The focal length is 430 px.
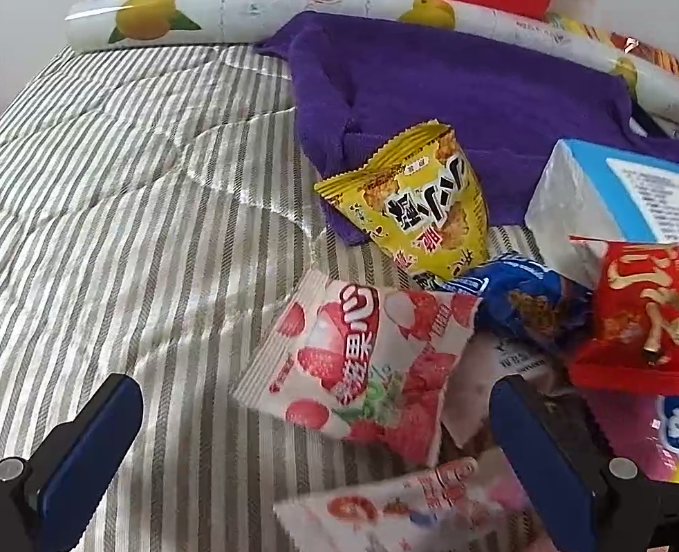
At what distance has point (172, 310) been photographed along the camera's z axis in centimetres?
16.3

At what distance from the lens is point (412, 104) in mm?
287

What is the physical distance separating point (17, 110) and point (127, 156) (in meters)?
0.141

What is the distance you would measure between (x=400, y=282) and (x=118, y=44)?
32.6 centimetres

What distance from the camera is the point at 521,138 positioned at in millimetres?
281

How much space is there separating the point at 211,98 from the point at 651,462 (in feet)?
1.040

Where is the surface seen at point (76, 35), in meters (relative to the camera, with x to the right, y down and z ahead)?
(-0.233, -0.214, 0.281)

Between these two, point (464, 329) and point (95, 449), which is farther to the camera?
point (464, 329)

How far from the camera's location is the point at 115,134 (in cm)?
23.4

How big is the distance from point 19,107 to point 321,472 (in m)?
0.337

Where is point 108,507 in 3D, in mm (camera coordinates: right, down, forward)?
(-75, 78, 110)

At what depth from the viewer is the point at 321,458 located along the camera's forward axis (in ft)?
0.438

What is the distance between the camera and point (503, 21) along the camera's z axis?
0.327 metres

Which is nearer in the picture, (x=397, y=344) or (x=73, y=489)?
(x=73, y=489)

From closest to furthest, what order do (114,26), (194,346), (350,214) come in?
(194,346) → (350,214) → (114,26)

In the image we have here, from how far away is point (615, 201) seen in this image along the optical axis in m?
0.155

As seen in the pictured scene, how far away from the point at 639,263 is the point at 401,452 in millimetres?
98

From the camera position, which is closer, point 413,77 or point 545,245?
point 545,245

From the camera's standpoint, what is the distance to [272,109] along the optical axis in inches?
10.45

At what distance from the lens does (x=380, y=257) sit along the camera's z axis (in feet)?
0.639

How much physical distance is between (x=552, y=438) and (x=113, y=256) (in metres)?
0.184

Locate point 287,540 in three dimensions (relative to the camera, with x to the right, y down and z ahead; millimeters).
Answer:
(-15, 84, 115)

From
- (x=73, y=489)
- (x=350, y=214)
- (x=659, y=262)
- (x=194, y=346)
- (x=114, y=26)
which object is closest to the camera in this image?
(x=73, y=489)
